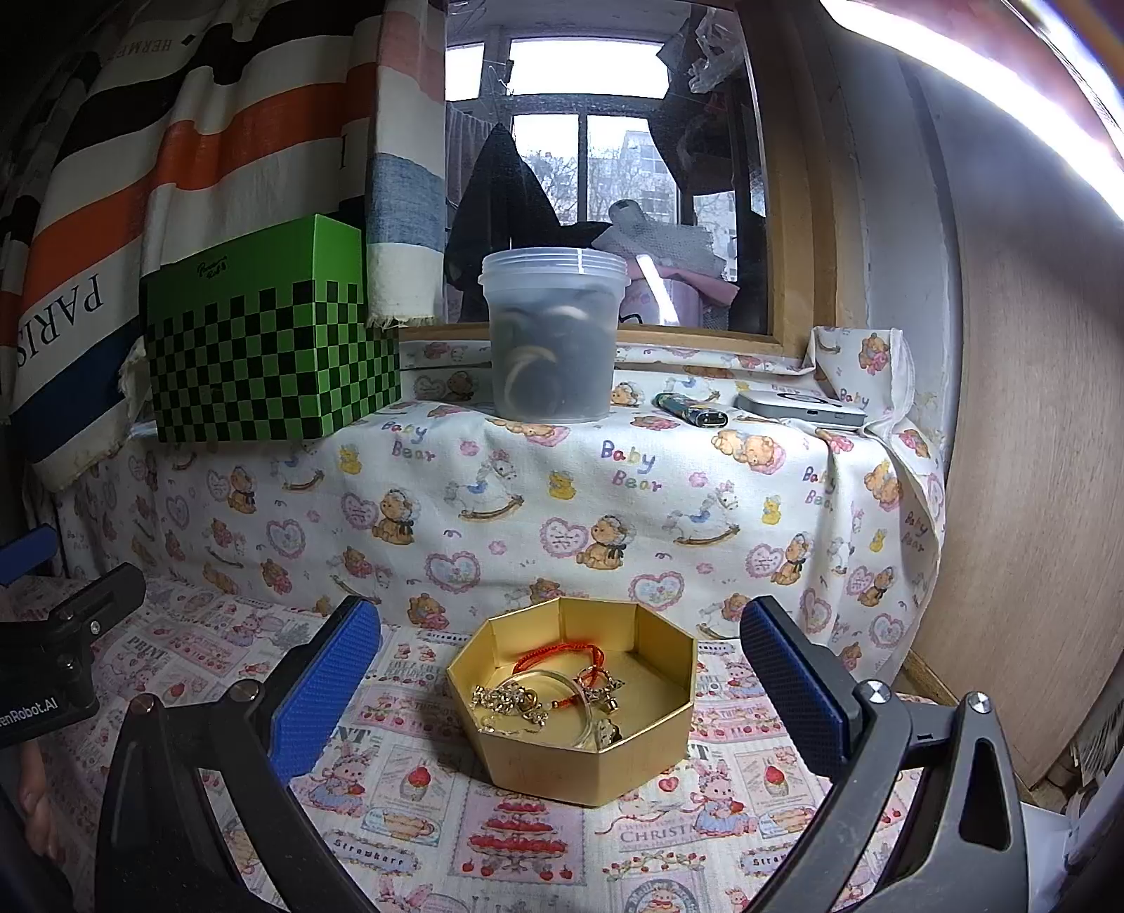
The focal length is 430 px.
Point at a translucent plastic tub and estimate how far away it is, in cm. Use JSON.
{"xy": [552, 299], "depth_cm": 23.5}
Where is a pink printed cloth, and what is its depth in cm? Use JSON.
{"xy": [395, 793], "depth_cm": 14.8}
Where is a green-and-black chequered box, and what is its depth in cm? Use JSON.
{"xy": [259, 343], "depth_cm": 20.3}
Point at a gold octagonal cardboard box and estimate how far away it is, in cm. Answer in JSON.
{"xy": [650, 654], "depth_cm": 24.4}
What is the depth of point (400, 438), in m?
0.244
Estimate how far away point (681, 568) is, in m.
0.266
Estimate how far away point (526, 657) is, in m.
0.252
